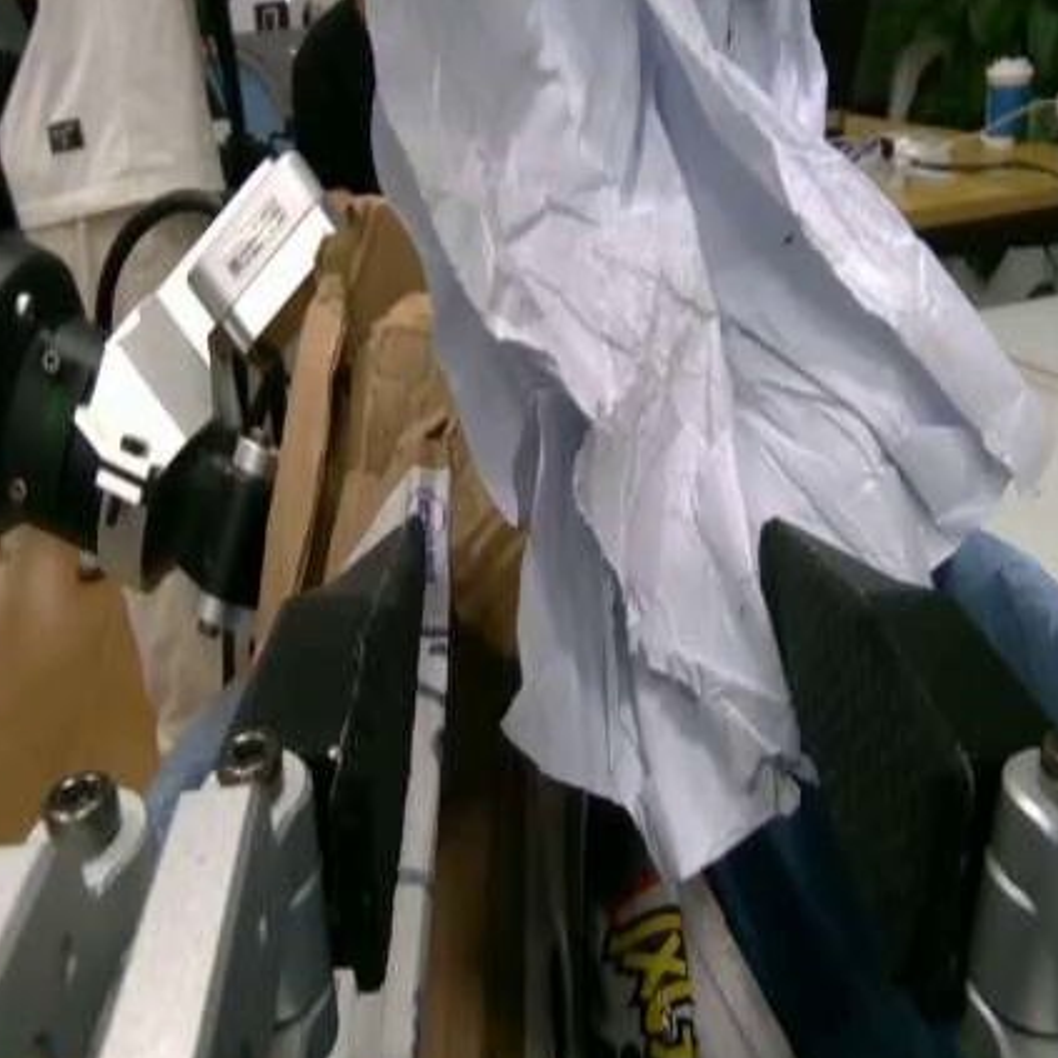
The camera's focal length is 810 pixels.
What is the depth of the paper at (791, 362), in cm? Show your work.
Actual size ~ 9.4 cm
Endpoints: (471, 437), (977, 319)
Size in pixels = sqrt((977 - 471)**2 + (437 - 319)**2) = 520 px
Distance from the camera = focal length * actual size / size in pixels = 810 * 9.4 / 520 = 14.6 cm
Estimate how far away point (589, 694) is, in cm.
13.8
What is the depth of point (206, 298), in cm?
21.6
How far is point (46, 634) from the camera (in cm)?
215.7
